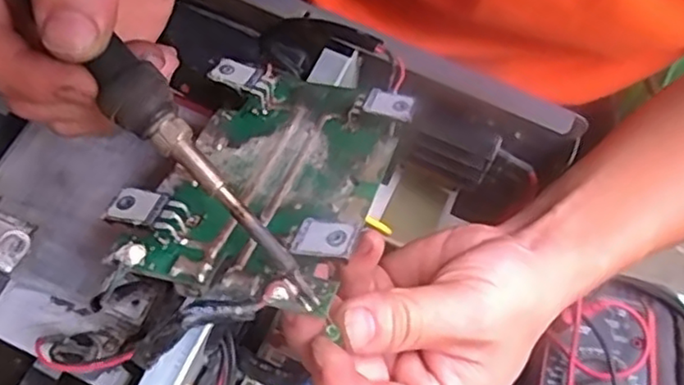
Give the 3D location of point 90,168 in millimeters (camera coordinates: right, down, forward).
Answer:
(-134, -13, 345)

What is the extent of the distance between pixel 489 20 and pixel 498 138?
0.069 meters

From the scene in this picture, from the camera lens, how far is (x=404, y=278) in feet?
0.985

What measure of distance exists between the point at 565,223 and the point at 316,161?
12.5cm

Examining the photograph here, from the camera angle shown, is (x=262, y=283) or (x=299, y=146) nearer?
(x=262, y=283)

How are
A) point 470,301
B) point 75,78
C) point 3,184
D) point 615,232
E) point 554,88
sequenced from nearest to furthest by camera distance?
point 75,78, point 470,301, point 615,232, point 3,184, point 554,88

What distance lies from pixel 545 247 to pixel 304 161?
116 mm

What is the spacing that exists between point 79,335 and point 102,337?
0.44 inches

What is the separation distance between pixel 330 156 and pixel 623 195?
0.152 m

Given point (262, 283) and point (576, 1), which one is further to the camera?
point (576, 1)

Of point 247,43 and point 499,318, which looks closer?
point 499,318

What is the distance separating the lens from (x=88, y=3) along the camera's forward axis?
195mm

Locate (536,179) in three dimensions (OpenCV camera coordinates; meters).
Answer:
(0.110, -0.007, 0.366)

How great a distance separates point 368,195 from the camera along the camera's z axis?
0.253 metres

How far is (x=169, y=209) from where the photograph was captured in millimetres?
237

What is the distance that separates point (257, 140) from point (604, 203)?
0.170m

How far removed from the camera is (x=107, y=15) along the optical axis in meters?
0.199

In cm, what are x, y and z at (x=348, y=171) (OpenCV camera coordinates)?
(0.2, -0.8, 26.1)

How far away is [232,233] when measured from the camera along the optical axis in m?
0.237

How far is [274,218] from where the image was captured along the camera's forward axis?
24.4 cm

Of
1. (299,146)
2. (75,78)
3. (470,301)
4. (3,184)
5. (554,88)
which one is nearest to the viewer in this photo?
(75,78)

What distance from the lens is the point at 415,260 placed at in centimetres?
30.4

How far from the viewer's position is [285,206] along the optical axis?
0.814 feet
